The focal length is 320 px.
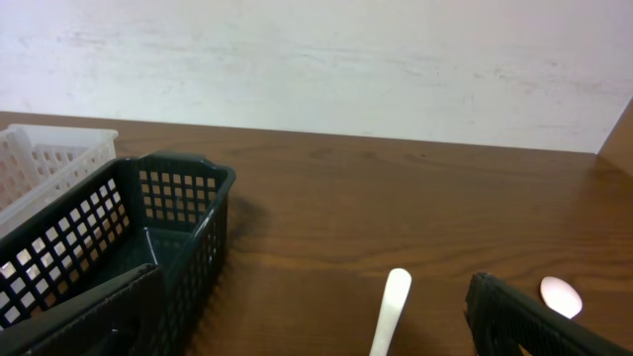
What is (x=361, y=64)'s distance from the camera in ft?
1.784

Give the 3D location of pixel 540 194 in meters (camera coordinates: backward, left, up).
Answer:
(-0.479, -0.341, -0.026)

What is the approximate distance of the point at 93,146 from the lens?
327 mm

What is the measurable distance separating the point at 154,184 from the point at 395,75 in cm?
41.9

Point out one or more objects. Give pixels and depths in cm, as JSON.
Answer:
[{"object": "fork handle", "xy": [391, 309], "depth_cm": 28.9}, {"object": "black basket", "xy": [109, 246], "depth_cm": 31.2}]

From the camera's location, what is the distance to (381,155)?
1.834 feet

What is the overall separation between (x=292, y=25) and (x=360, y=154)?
0.239m

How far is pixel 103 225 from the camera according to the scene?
0.305 meters

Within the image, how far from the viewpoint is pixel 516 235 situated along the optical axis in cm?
39.1

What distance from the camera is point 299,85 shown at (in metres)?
0.566

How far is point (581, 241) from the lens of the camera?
38.7 cm

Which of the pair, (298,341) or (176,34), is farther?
(176,34)

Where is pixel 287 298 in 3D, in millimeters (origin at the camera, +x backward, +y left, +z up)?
(-294, 24, -111)

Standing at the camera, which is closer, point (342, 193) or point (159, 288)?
point (159, 288)

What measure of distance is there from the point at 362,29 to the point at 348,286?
39.9cm

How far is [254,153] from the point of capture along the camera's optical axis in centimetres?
53.3

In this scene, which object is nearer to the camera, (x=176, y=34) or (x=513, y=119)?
(x=176, y=34)

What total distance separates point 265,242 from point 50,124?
51.6 cm
